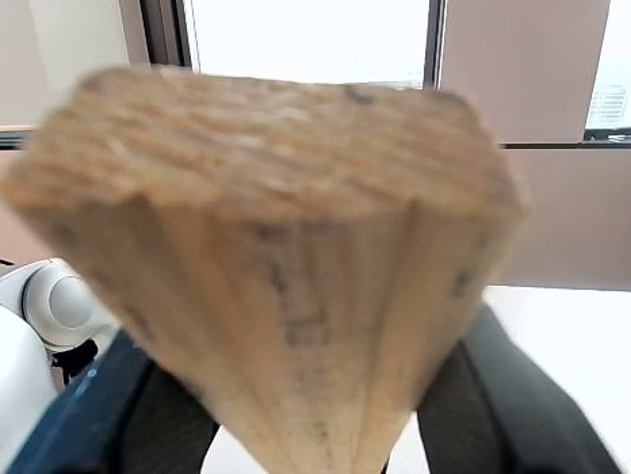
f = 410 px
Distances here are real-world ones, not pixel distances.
Between point <501, 203> and point <171, 398>, the distance is 5.7 centimetres.
Between point <171, 398> and point <501, 203>, the one lying at greater depth is point <171, 398>.
From the viewpoint of this photo, point <303, 346> is 6.0 centimetres away.
The vector from point <530, 404> to point <303, 346> has a length of 3.3 centimetres.
Of point <215, 164> and point <113, 347>, the shallower in depth is point <215, 164>.
